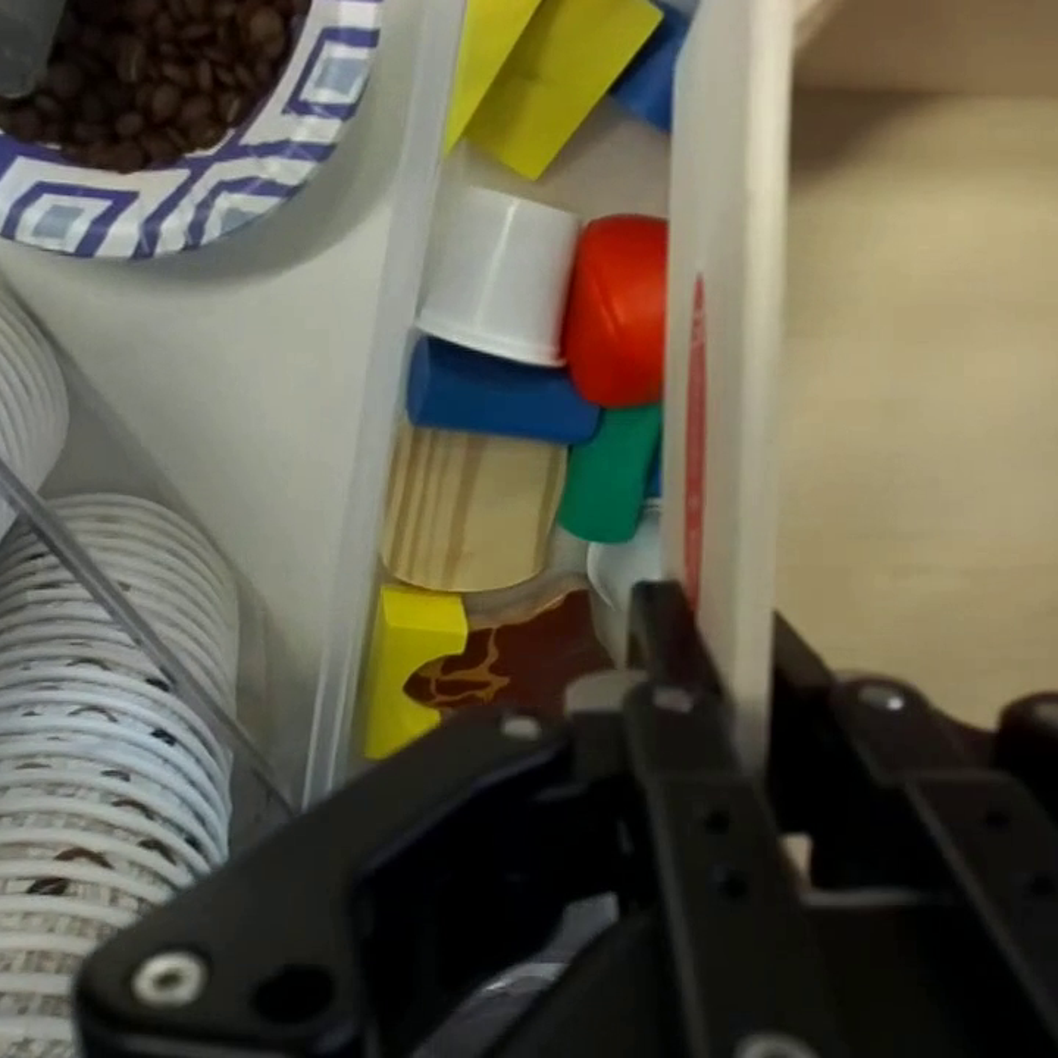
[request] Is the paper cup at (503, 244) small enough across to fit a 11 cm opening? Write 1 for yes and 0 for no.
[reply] 1
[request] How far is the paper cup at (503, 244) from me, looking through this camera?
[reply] 31.4 cm.
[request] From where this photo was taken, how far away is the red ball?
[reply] 33.1 cm.
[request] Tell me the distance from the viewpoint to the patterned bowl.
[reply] 30.4 cm.
